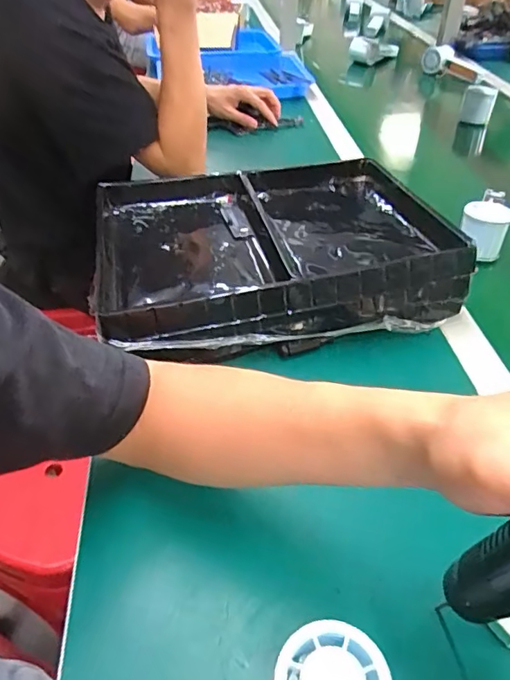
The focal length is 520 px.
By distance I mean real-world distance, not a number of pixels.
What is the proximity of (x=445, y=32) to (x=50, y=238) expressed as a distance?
1.704 metres

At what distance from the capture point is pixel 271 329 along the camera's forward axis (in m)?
0.509

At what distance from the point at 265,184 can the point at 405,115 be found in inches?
33.42

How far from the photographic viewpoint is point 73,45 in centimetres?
66.9

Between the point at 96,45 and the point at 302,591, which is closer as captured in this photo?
the point at 302,591

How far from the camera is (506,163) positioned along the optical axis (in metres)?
1.095

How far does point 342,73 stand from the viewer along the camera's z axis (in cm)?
141.8

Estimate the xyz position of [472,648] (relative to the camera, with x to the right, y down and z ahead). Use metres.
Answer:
(0.136, 0.193, 0.326)

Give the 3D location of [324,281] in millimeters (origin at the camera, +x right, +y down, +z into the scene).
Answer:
(66, -55, 493)

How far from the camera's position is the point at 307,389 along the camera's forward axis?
0.997ft

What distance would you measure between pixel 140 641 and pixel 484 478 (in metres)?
0.259

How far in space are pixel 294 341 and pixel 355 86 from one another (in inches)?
45.91

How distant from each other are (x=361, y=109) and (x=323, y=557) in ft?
4.537

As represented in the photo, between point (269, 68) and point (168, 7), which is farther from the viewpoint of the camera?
point (269, 68)

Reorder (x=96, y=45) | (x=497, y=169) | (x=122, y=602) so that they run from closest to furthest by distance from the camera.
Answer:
(x=122, y=602)
(x=96, y=45)
(x=497, y=169)

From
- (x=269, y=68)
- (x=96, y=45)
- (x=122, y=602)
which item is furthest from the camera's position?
(x=269, y=68)

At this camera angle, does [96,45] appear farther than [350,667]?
Yes

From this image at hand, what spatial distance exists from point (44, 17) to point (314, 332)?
1.760 ft

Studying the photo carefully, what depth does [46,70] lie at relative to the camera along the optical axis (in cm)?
68.0

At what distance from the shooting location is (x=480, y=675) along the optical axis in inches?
12.46

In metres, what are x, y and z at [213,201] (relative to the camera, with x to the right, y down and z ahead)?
(-0.055, -0.181, 0.682)

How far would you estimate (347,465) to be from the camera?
10.87 inches

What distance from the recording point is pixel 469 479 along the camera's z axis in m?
0.179
